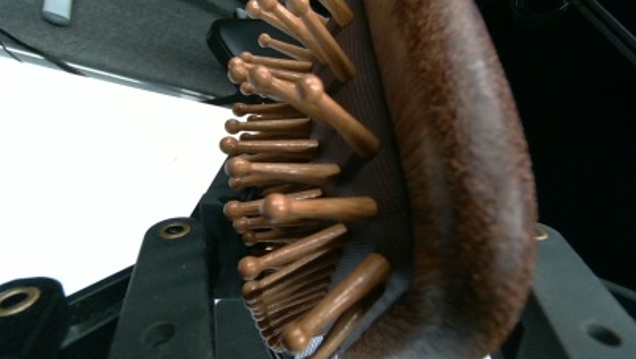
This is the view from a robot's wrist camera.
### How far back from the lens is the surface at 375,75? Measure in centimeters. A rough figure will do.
About 7 cm.

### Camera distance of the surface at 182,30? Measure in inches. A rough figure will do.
It's roughly 57 in from the lens.

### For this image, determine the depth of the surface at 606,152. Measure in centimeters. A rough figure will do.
It's about 92 cm away.

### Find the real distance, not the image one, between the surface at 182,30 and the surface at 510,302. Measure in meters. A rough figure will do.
My estimate is 1.65 m.

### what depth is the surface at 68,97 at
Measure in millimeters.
Somewhere near 307 mm.

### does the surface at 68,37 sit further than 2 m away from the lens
no

